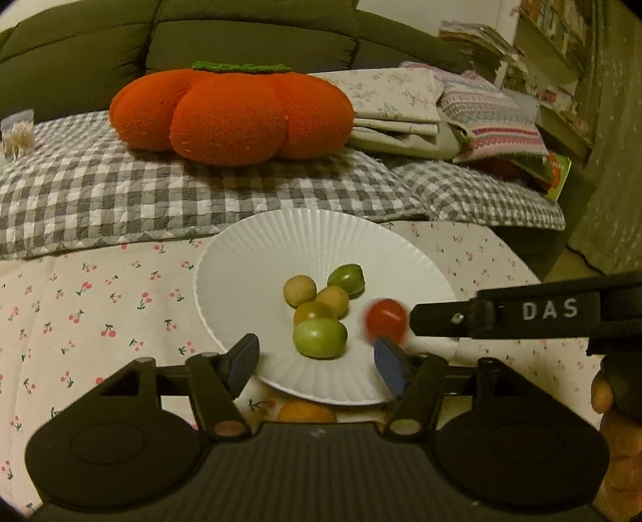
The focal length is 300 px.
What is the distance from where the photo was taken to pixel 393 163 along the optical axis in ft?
1.872

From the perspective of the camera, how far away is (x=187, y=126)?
0.257 m

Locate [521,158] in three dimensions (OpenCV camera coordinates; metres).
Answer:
(0.499, -0.273, 0.565)

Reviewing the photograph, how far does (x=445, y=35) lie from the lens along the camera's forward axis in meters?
0.914

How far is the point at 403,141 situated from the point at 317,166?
24.0cm

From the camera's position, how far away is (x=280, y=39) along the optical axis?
2.056 feet

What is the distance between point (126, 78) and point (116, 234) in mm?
609

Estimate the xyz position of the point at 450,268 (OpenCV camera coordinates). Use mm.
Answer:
(167, -3, 349)

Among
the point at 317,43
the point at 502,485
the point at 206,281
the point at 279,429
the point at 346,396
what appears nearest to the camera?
the point at 502,485

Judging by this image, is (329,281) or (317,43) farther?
(317,43)

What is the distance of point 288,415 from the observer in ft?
0.512

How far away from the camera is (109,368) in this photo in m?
0.170

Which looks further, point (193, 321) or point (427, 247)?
point (427, 247)

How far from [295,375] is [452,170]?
520mm

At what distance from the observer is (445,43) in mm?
833

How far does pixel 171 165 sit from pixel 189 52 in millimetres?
549

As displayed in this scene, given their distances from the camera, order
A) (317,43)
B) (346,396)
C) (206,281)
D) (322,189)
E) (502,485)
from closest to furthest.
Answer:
(502,485), (346,396), (206,281), (322,189), (317,43)

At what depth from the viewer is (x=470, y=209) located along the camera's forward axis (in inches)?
17.75

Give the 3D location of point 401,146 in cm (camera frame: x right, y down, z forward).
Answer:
(16.0, -23.6, 52.0)

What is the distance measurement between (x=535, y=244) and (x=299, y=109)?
2.381 feet

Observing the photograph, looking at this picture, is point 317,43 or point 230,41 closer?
point 230,41

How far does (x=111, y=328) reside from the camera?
195mm

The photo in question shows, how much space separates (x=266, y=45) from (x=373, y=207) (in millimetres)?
609
